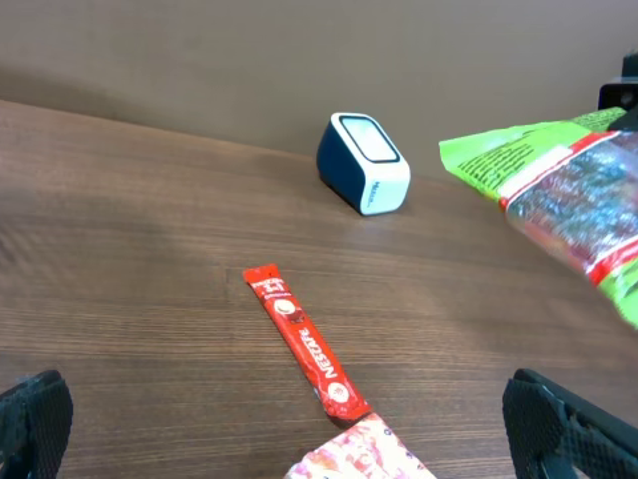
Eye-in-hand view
Operator: Could you tell me the width of the white-and-blue barcode scanner?
Robot: 135mm
